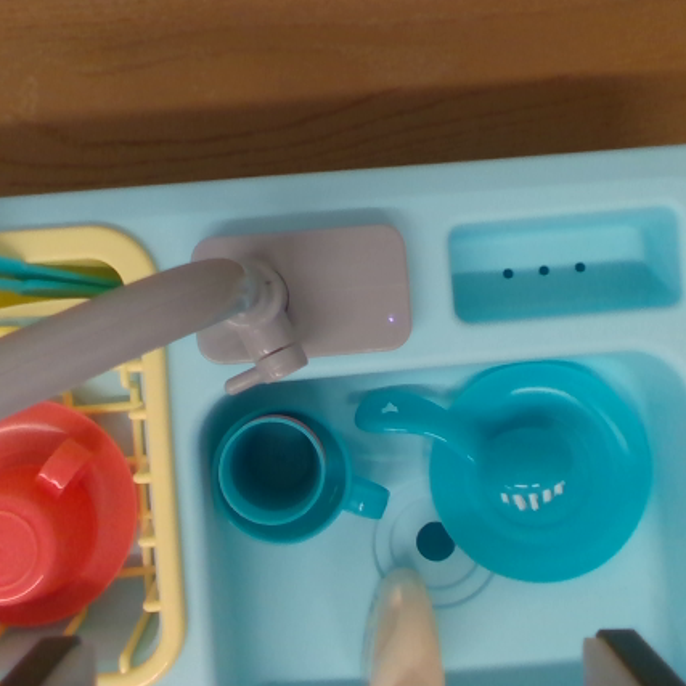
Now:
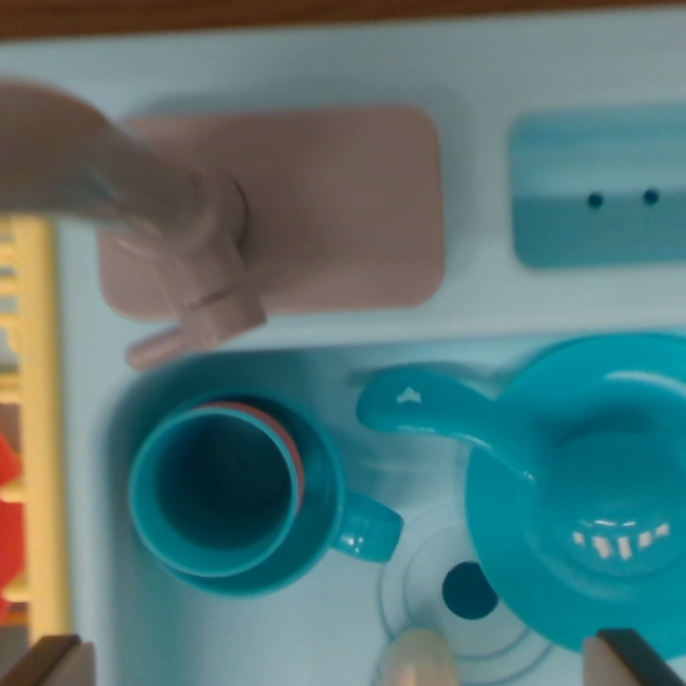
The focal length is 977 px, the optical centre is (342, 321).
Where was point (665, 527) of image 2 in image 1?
[560, 486]
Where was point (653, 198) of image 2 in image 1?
[545, 271]
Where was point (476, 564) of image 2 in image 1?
[439, 523]
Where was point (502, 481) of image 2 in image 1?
[454, 463]
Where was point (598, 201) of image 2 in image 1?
[509, 275]
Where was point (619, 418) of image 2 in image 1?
[530, 418]
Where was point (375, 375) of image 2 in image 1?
[366, 395]
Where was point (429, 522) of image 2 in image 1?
[406, 495]
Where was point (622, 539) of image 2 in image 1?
[532, 495]
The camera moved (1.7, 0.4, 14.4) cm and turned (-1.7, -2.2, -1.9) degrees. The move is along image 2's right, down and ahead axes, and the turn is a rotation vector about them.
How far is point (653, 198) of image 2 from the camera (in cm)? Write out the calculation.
Same point in image 1: (545, 271)
Lens distortion: small
With the camera's turn undone = (545, 271) rotated by (1.7, 2.2, 1.9) degrees = (587, 249)
Shift in x = 587 - 653 = -66 px
Pixels from centre = 587 - 342 = 245 px
Depth = (focal length × move right - pixels from centre × move ahead) / shift = (977 × 1.7 - 245 × 14.4) / (-66) = (1660.9 - 3528) / (-66) = -1867.1 / (-66) = 28.3 cm
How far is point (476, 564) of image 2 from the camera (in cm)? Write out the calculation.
Same point in image 1: (439, 523)
Lens distortion: small
With the camera's turn undone = (439, 523) rotated by (1.7, 2.2, 1.9) degrees = (470, 497)
Shift in y = 497 - 564 = -67 px
Pixels from centre = 497 - 321 = 176 px
Depth = (focal length × move down - pixels from centre × move ahead) / shift = (977 × 0.4 - 176 × 14.4) / (-67) = (390.8 - 2534.4) / (-67) = -2143.6 / (-67) = 32.0 cm
